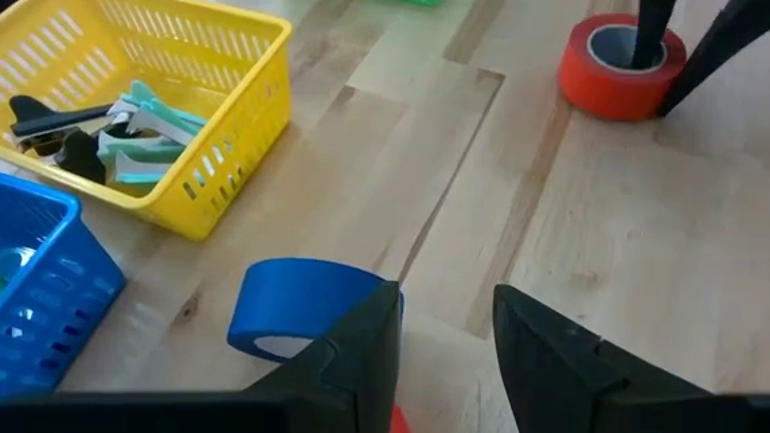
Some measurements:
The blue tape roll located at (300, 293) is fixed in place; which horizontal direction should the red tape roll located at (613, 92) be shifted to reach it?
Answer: left
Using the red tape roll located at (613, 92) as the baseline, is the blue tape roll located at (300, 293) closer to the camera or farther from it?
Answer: closer
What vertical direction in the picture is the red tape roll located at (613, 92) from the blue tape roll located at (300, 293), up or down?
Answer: up
